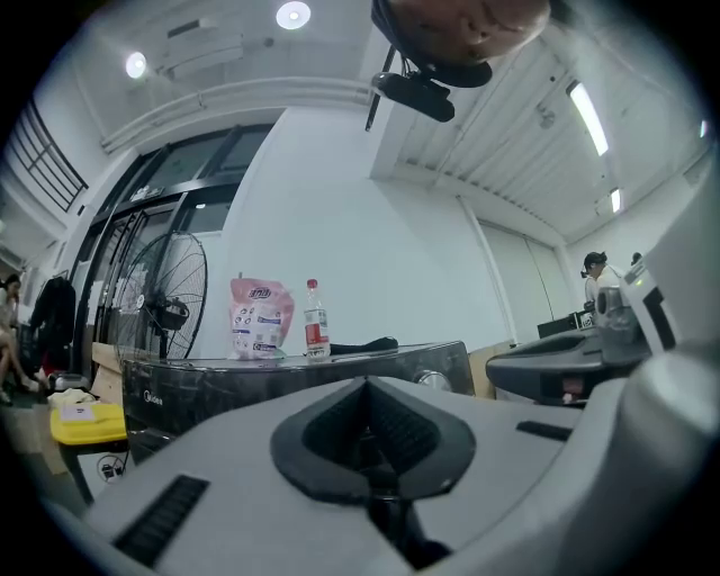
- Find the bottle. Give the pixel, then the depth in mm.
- [316, 320], 438 millimetres
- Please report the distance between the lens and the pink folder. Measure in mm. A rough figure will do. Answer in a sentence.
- I'd need a view that shows the pink folder, and this one doesn't.
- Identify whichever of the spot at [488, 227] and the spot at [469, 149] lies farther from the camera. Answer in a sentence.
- The spot at [488, 227] is further.
